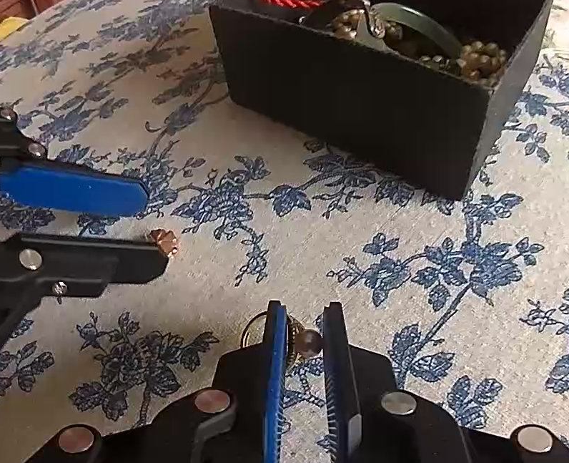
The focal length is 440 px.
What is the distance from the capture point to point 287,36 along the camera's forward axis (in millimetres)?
159

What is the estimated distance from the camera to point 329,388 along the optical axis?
90 millimetres

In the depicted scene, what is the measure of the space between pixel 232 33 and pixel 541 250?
157 millimetres

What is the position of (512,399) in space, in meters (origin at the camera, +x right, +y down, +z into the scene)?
(0.072, 0.055, 0.120)

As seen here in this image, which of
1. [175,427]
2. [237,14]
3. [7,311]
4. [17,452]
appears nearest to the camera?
[175,427]

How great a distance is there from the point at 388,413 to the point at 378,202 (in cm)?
10.8

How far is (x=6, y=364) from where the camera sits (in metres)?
0.145

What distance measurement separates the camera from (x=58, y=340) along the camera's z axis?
15.0 cm

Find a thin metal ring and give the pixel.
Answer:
(255, 328)

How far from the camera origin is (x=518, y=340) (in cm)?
13.1

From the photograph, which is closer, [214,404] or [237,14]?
[214,404]

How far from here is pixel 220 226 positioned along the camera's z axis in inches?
6.83

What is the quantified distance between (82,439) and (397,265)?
0.119 meters

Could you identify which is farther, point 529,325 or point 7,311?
point 529,325

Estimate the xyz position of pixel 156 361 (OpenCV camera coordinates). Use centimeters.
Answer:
(-4.4, 4.5, 14.3)

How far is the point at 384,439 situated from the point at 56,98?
0.887ft

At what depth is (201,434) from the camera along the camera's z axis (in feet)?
0.239

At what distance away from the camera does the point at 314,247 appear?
0.534ft
